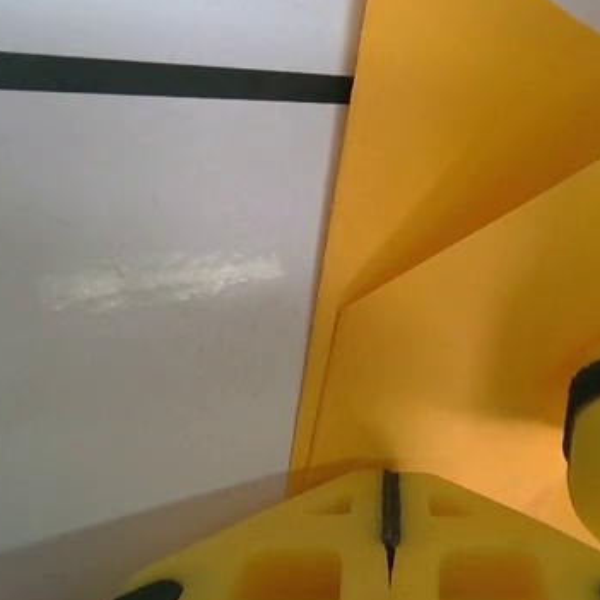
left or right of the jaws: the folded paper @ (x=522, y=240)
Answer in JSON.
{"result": "right"}
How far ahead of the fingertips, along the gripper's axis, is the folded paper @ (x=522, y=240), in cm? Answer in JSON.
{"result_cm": 2.5}
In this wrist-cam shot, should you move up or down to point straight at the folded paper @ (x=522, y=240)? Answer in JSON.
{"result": "up"}
